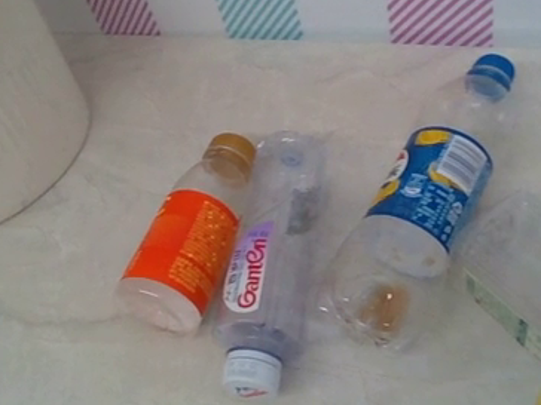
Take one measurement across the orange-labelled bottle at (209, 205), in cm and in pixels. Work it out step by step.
Actual size ≈ 15.7 cm
Edges: (150, 324), (244, 136)
Size in pixels = √((244 - 150)² + (324 - 136)²) = 210 px
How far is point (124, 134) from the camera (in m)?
0.560
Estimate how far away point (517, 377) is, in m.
0.313
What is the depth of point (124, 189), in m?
0.508
